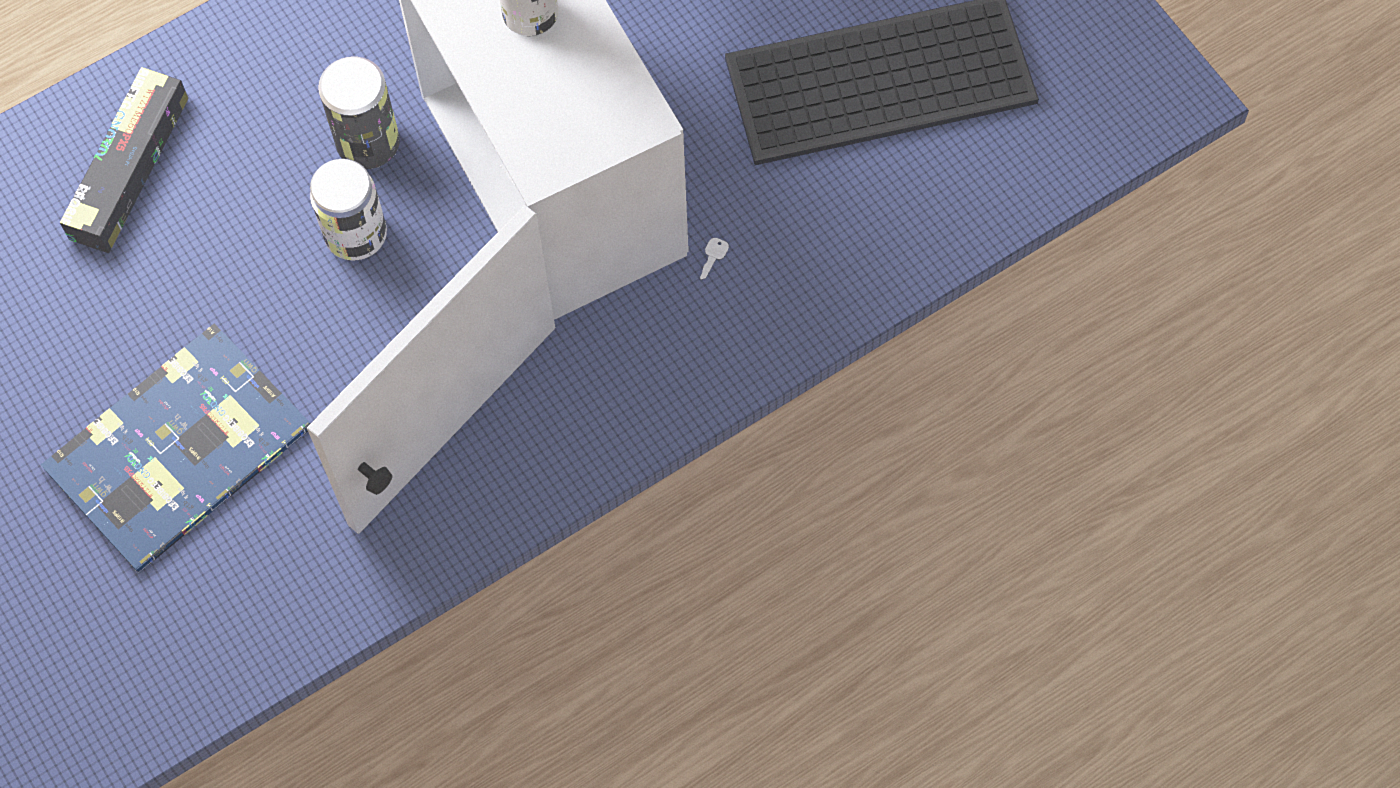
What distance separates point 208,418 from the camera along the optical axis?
2453mm

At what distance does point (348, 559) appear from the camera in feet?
7.896

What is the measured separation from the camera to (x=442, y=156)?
8.451ft

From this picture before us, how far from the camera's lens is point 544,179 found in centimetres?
227.8

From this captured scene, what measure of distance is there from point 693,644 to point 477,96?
97.9cm

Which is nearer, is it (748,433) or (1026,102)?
(1026,102)

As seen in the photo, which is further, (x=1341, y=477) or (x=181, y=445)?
(x=1341, y=477)

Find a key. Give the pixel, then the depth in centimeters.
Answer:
[714, 254], 252.4 centimeters

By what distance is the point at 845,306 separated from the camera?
2.503m

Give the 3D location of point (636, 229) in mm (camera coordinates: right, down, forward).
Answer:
(-61, -159, 2419)

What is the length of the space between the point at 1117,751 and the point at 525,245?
1.132 metres

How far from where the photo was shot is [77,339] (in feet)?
8.207

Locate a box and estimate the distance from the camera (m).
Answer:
(124, 160), 2.535 m

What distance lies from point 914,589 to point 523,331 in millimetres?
855

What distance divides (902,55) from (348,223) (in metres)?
0.601

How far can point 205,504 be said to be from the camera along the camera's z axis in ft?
7.934

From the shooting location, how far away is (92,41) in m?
3.423

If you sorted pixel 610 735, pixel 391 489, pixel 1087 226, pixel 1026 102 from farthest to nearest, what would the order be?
pixel 1087 226
pixel 610 735
pixel 1026 102
pixel 391 489

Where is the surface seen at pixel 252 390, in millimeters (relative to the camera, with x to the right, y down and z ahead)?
(-440, -3, 2464)
